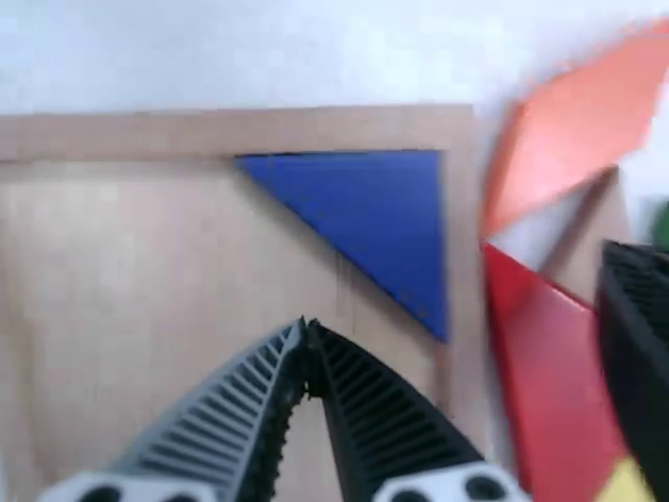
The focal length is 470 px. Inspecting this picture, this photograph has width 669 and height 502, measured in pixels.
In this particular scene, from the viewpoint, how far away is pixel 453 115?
4.72 inches

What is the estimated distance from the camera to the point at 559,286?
130 mm

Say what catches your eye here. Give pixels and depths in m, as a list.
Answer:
- square wooden tray (210, 131): 0.113 m
- dark blue triangle (376, 219): 0.121 m

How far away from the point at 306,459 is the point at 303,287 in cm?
4.8

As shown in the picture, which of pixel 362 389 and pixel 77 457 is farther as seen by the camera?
pixel 77 457

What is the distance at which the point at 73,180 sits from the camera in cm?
11.2

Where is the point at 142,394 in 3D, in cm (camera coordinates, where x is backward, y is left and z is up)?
(-12.2, 5.0, -3.7)

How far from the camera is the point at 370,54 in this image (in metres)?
0.116

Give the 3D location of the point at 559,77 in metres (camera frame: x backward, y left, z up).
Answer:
(-0.122, -0.058, 0.045)

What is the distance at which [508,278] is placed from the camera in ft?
0.414

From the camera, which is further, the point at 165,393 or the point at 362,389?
the point at 165,393

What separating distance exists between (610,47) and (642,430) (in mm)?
95

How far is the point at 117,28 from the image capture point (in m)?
0.108

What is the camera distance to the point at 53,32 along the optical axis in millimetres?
107

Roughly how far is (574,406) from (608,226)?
0.052 metres

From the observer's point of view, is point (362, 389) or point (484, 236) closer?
point (362, 389)

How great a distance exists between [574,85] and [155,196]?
110 mm

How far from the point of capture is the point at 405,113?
11.8 cm
